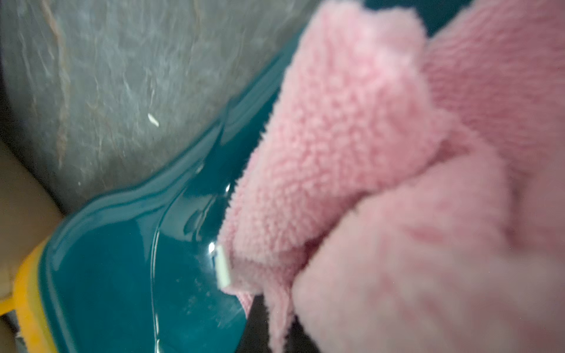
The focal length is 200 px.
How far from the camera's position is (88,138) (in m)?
0.141

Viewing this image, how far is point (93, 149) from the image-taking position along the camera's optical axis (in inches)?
5.63

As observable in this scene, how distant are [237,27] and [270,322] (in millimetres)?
114

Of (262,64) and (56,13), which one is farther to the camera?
(56,13)

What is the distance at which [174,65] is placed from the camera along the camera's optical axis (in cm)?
10.7

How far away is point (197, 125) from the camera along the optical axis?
0.366 feet

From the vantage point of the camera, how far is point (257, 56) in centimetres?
9.2

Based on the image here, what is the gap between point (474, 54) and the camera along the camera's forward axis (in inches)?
2.38

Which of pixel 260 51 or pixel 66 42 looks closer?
pixel 260 51

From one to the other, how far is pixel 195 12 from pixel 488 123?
12.7 centimetres

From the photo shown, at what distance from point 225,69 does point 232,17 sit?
0.021 meters

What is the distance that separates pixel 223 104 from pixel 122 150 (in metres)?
0.085

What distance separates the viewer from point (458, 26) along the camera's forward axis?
2.38 inches

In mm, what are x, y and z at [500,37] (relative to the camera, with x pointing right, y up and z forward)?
(66, 38, 58)

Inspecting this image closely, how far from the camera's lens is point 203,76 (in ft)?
0.338

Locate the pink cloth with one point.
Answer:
(367, 153)

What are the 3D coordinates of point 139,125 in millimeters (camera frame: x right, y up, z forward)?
(-86, 30, 124)

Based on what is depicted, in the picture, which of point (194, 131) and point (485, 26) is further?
point (194, 131)
